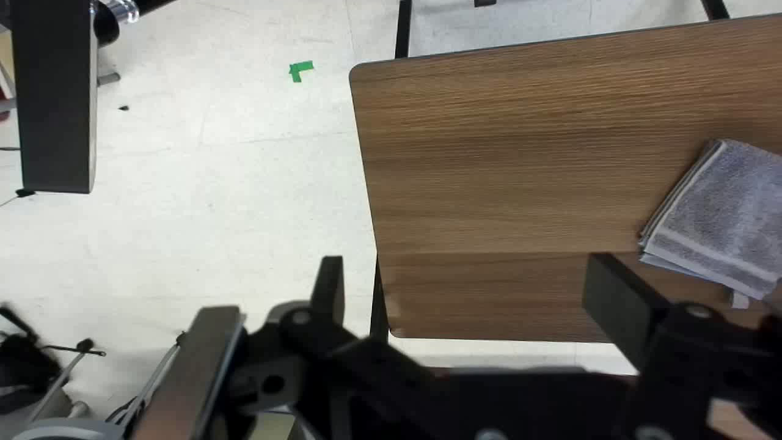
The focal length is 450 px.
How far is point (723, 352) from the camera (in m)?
0.106
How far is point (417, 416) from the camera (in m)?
0.073
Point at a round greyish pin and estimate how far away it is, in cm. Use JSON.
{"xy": [301, 317], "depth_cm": 11.2}
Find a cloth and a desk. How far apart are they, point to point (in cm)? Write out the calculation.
Cloth: pixel (723, 215), depth ≈ 57.5 cm
Desk: pixel (489, 184), depth ≈ 62.1 cm
Gap in the image plane ≈ 29.2 cm
Depth gap = 62.1 − 57.5 = 4.6 cm
Total distance = √(gap in the image plane² + depth gap²) = √(29.2² + 4.6²) = 29.6 cm
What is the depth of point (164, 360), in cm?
198.7
